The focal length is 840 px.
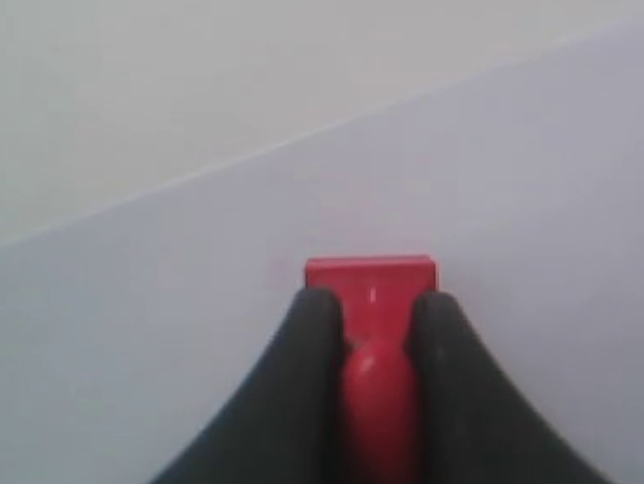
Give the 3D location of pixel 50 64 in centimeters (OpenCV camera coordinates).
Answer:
(-4.9, -3.2, 15.5)

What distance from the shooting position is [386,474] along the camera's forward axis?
10.4 centimetres

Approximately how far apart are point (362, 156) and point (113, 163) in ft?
0.148

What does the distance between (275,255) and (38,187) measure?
0.144 ft

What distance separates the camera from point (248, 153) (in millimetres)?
155

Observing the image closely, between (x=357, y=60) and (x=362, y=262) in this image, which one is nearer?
(x=362, y=262)

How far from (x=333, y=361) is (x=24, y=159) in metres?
0.076

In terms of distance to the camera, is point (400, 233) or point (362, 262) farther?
point (400, 233)

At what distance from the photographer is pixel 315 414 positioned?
9.9 cm

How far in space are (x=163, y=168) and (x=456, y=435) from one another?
0.086 m

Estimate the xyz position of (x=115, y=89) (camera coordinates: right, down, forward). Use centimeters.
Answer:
(-3.8, -2.8, 15.5)

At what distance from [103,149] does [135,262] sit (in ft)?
0.070

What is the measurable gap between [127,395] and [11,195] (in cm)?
4.1

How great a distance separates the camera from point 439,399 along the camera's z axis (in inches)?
3.72

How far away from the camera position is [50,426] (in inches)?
6.01

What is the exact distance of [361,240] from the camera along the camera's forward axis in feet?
0.504

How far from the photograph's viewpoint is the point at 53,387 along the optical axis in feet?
0.501

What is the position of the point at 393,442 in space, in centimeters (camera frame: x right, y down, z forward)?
(0.9, 2.4, 10.3)

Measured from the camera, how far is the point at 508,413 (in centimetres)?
9.0

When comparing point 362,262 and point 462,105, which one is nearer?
point 362,262

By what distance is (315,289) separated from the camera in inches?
4.74
